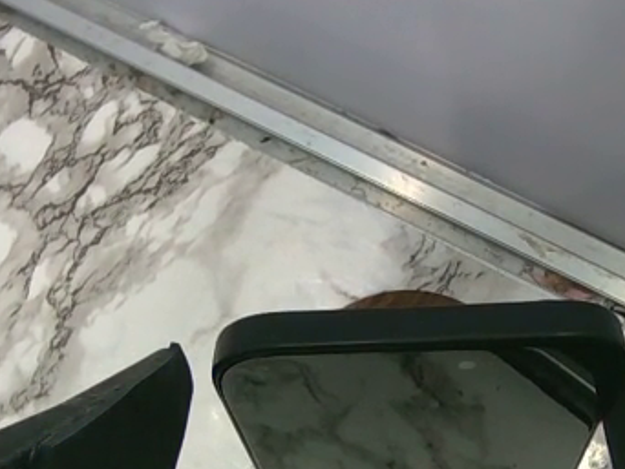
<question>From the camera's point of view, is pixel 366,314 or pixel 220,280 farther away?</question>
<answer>Pixel 220,280 lies farther out.</answer>
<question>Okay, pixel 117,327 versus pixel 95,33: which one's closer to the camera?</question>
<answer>Pixel 117,327 is closer.</answer>
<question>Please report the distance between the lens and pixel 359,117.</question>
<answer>33 centimetres.</answer>
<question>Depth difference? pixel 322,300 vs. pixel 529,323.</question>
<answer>It's 17 centimetres deeper.</answer>
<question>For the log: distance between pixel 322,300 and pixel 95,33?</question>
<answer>I get 16 centimetres.</answer>
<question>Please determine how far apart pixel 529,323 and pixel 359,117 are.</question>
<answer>Straight line: 23 centimetres.</answer>
